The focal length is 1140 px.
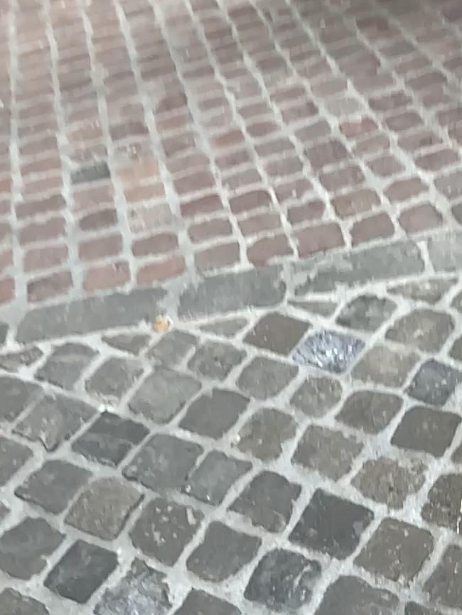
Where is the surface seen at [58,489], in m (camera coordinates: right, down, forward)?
(-0.27, 0.29, 1.89)

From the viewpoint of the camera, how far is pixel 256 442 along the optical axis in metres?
1.88

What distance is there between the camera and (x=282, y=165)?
2.57 m

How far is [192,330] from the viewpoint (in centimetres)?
214

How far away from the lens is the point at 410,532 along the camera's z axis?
167 centimetres

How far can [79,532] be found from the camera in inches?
71.4

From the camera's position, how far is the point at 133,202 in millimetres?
2576

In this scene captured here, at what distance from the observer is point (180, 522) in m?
1.79

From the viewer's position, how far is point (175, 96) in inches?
118

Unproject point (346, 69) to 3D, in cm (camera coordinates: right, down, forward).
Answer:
(30, -62, 292)

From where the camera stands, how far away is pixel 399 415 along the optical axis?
185cm

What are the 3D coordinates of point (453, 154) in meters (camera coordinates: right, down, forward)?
(0.48, -0.33, 2.43)
